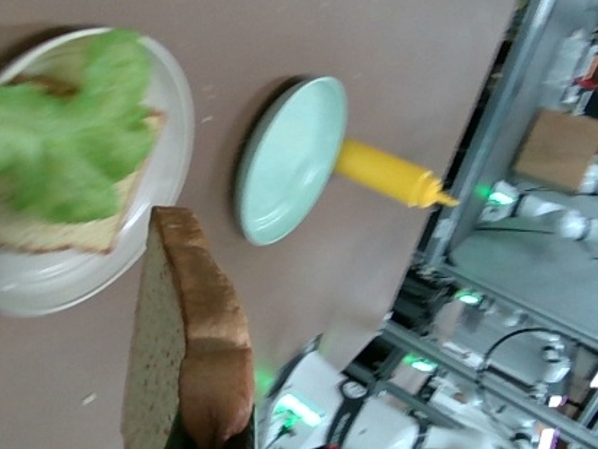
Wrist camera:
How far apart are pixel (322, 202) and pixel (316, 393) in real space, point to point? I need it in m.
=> Straight line: 0.405m.
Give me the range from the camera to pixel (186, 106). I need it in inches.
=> About 16.9in.
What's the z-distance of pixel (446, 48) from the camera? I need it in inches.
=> I'd say 42.0in.
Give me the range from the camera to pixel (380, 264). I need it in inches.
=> 54.4in, roughly.
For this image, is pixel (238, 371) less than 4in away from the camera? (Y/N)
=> N
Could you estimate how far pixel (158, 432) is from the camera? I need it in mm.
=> Maybe 166mm.
